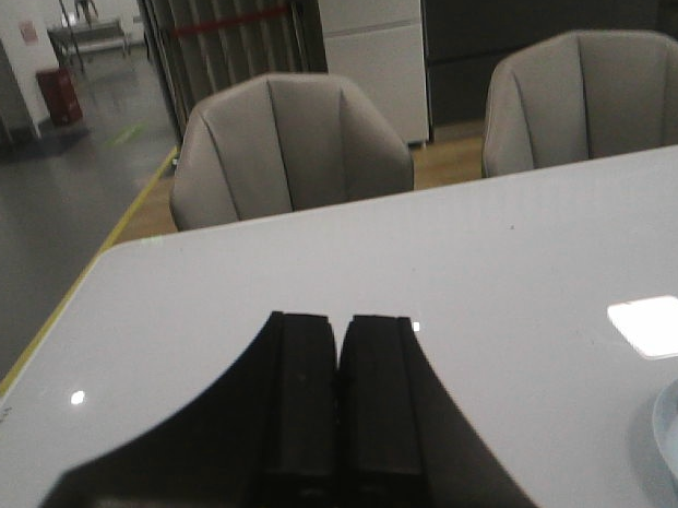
Measured in 3D, the distance from the surface at (593, 131) to the surface at (278, 116) is 63 cm.
From the surface at (387, 329) to the surface at (180, 330) it is 57 cm.
Measured from the camera, the farther of the surface at (341, 103) and the surface at (387, 329) is the surface at (341, 103).
Looking through the camera, the surface at (558, 305) is about 57 cm away.
When the surface at (593, 131) and the surface at (458, 246) are compared by camera distance, the farther is the surface at (593, 131).
The surface at (180, 330) sits 64 cm from the camera.
From the lens, the surface at (278, 116) is about 111 cm away.
The actual distance between the surface at (558, 305) and the surface at (458, 246) is close to 17 cm.
